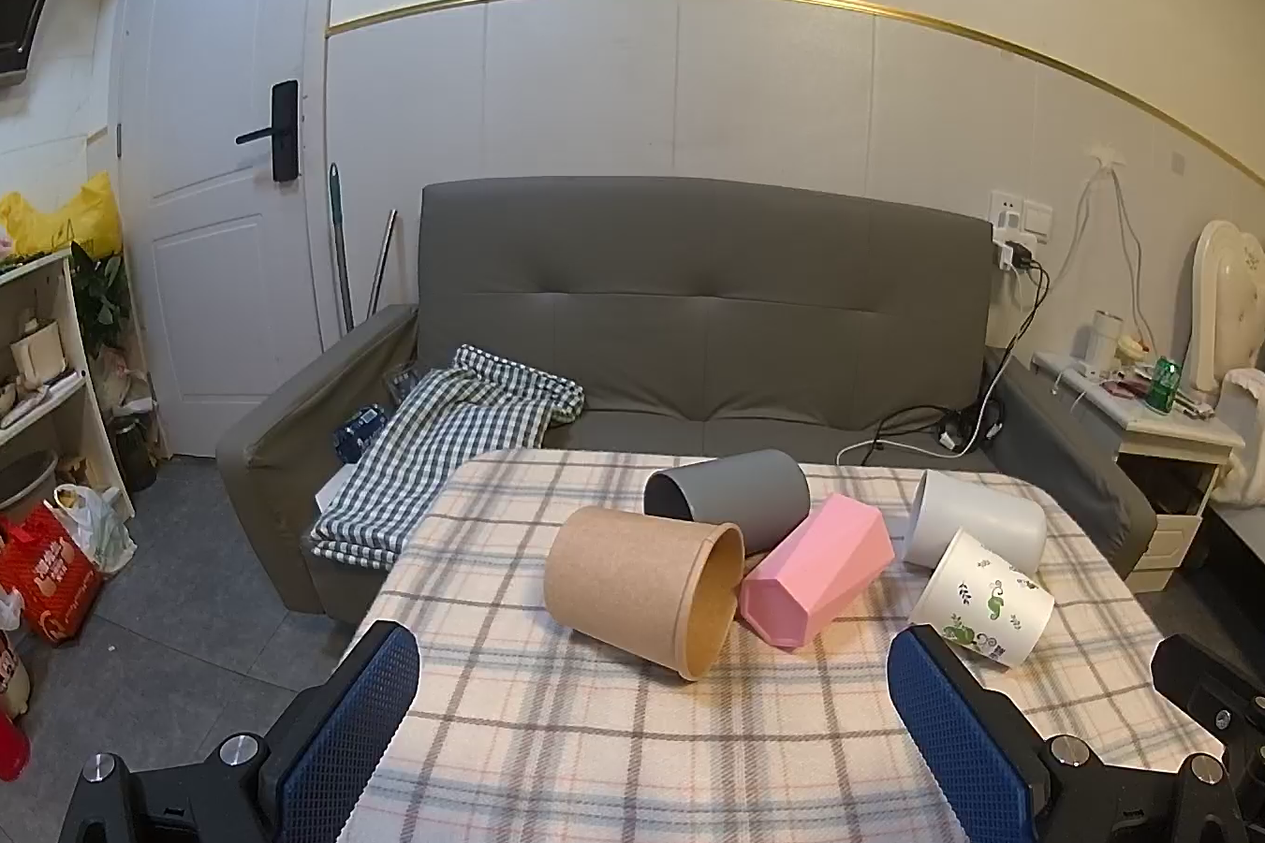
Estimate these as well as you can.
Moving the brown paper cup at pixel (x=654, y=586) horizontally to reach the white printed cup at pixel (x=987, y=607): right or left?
right
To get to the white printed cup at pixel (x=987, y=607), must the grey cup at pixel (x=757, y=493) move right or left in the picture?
right
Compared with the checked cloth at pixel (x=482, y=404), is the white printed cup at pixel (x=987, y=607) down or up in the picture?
down
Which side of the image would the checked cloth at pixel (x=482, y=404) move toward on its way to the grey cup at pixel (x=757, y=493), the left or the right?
right
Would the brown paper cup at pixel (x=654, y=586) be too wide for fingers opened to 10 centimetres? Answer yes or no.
No
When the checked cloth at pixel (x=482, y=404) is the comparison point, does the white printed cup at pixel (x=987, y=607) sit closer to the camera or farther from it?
closer
